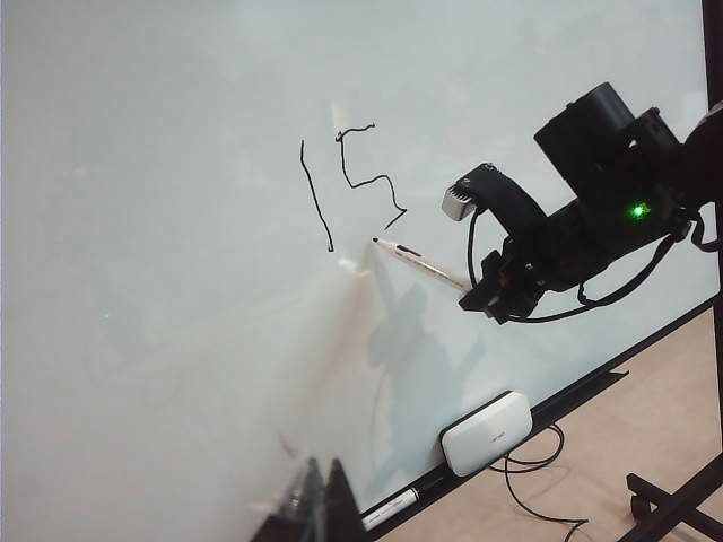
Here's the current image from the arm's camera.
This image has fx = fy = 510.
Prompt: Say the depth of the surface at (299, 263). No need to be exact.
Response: 21 inches.

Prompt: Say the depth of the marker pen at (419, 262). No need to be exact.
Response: 21 inches.

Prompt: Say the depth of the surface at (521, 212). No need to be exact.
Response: 17 inches.

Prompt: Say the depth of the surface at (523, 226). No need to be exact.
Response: 17 inches.

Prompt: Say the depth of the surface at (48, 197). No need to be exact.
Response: 17 inches.

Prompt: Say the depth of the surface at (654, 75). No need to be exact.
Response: 28 inches.

